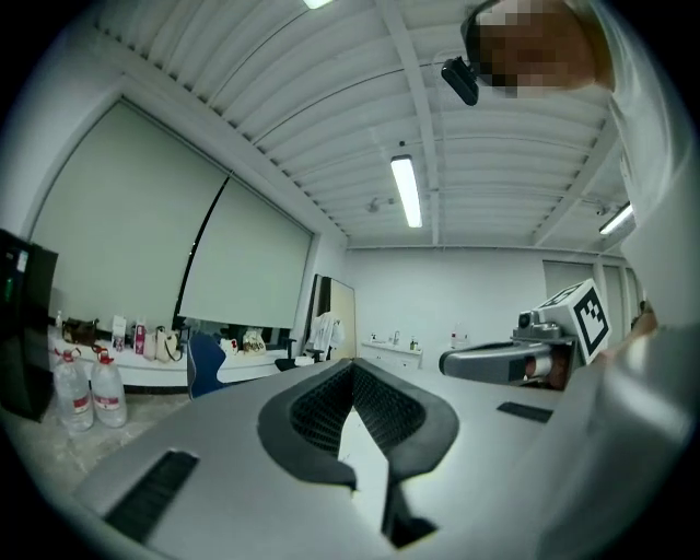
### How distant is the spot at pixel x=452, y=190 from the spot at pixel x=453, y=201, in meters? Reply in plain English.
Just about 0.32 meters.

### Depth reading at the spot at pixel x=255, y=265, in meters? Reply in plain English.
Estimated at 2.23 meters.

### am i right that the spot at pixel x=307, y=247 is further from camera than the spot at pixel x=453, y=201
Yes.

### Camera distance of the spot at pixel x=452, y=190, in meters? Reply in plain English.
I'd estimate 1.89 meters.

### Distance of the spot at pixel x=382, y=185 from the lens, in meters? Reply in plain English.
Roughly 2.18 meters.

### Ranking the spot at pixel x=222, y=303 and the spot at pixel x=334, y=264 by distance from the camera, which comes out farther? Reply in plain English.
The spot at pixel x=334, y=264.

